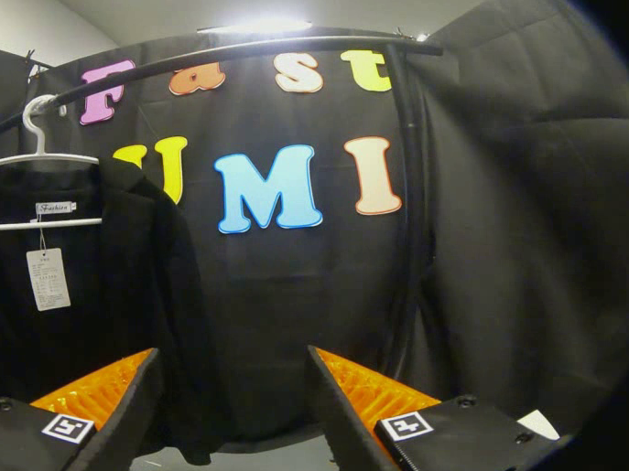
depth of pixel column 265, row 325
Looking through the camera, pixel column 265, row 325 is about 90.4 centimetres away.
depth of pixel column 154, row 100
Looking through the camera, pixel column 154, row 100 is about 90.3 centimetres away.
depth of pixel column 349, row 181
Looking through the camera, pixel column 349, row 181 is about 95.2 centimetres away.
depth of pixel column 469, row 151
Looking through the camera, pixel column 469, row 151 is about 79.6 centimetres away.
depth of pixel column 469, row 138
Looking through the camera, pixel column 469, row 138 is about 78.9 centimetres away.
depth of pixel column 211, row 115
Looking through the camera, pixel column 211, row 115 is about 93.2 centimetres away.
